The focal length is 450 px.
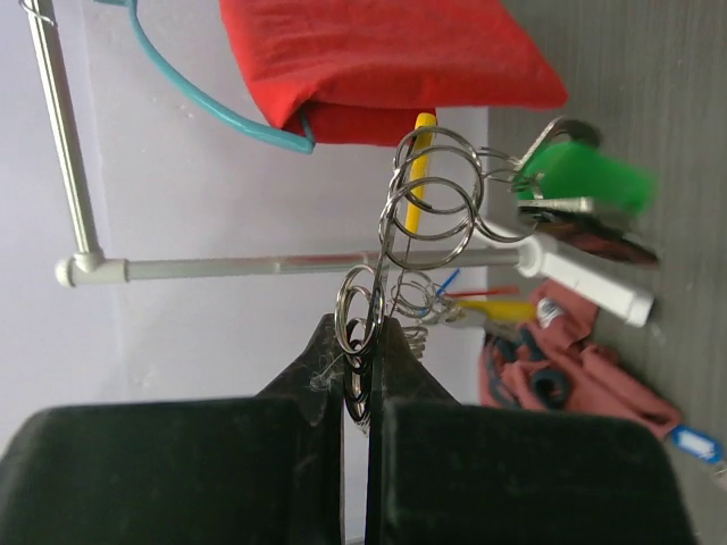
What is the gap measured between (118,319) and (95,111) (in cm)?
29.0

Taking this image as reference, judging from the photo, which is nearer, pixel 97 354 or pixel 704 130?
pixel 704 130

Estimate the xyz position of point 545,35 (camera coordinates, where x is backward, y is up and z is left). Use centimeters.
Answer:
(-55.7, 30.3, -23.0)

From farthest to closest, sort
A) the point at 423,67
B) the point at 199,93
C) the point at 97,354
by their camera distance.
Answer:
the point at 97,354
the point at 423,67
the point at 199,93

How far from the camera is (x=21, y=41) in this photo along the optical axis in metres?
0.56

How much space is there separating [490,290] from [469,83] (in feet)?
1.48

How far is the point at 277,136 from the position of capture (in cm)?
29.8

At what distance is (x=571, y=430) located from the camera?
3.3cm

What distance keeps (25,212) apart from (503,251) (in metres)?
0.64

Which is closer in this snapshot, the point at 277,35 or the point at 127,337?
the point at 277,35

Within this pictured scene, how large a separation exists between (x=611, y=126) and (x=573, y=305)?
0.668ft

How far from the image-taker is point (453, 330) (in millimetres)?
779

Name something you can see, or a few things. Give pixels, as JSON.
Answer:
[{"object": "green key", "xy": [582, 183]}]

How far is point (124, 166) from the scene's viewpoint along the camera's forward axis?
0.61 m

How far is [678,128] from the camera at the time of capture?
1.315 ft

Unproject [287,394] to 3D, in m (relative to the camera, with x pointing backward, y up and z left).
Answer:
(-0.081, -0.022, 0.014)

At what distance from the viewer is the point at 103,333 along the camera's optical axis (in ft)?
2.10

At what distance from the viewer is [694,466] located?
413 millimetres
